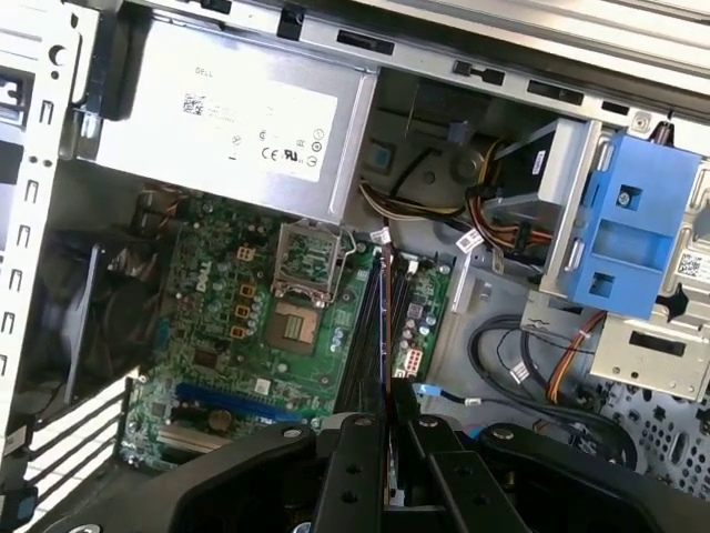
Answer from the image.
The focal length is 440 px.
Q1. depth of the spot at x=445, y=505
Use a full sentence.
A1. From where the picture was taken, the spot at x=445, y=505 is about 0.080 m away.

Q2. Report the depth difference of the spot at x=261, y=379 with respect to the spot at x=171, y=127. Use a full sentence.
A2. Relative to the spot at x=171, y=127, the spot at x=261, y=379 is further back by 0.159 m.

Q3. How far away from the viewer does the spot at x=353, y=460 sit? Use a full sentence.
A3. The estimated depth of the spot at x=353, y=460 from the camera is 0.095 m.

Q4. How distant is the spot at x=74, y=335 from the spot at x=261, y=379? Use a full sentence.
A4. In the real scene, the spot at x=261, y=379 and the spot at x=74, y=335 are separated by 0.170 m, point to point.

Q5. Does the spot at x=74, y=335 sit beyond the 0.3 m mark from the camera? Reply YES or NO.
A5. NO

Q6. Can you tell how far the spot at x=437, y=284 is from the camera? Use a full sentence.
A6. The camera sees the spot at x=437, y=284 at a depth of 0.366 m.

